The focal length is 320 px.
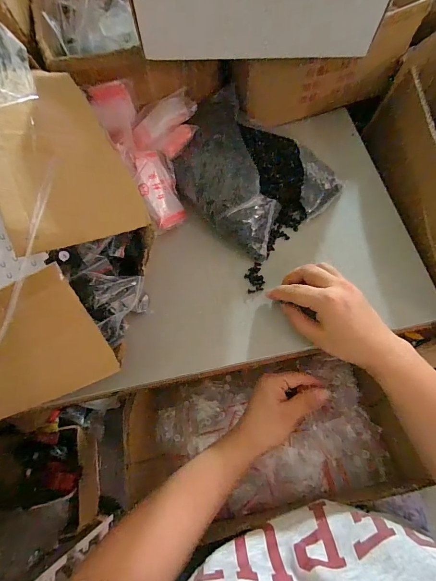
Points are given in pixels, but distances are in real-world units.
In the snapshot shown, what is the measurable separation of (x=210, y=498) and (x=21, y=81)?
0.466m

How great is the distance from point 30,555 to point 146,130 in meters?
0.935

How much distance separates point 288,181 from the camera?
405mm

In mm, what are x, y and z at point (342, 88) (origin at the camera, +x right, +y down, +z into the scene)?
(176, -286, 447)

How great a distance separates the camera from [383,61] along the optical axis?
0.439 meters

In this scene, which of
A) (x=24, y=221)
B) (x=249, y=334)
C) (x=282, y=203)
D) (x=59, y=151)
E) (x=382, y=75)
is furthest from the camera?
(x=382, y=75)

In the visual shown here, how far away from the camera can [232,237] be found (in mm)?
393

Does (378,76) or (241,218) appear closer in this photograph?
(241,218)

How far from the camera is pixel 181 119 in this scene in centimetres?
42.7

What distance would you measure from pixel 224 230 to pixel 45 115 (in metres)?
0.217

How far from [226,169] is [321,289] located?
0.612 ft

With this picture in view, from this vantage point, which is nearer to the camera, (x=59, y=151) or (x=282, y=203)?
(x=59, y=151)

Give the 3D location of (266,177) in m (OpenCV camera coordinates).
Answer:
(0.061, -0.143, 0.402)

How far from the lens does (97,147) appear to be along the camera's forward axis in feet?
1.049

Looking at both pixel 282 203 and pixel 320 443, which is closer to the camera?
pixel 282 203

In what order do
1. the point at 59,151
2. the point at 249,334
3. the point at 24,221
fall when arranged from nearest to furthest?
1. the point at 24,221
2. the point at 59,151
3. the point at 249,334

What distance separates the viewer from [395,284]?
16.88 inches

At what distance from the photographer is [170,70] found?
407 mm

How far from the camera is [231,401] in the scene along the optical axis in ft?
1.668

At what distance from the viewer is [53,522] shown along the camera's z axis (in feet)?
2.528

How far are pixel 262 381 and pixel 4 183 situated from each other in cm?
33.0

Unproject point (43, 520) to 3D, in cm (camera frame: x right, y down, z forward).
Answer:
(-42.2, 55.7, 76.6)

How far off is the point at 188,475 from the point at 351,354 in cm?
21.6
